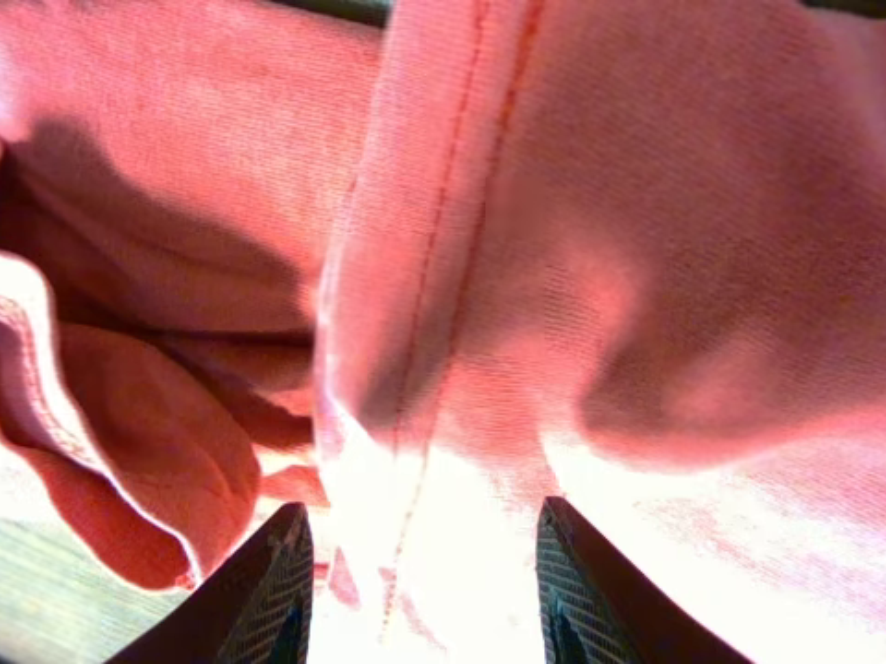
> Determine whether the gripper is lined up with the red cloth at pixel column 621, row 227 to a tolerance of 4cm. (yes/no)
no
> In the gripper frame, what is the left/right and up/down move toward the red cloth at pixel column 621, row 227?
right: 3.1cm, up: 4.7cm
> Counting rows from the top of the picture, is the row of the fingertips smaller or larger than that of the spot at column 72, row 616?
smaller
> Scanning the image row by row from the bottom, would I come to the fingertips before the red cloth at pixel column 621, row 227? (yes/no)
yes
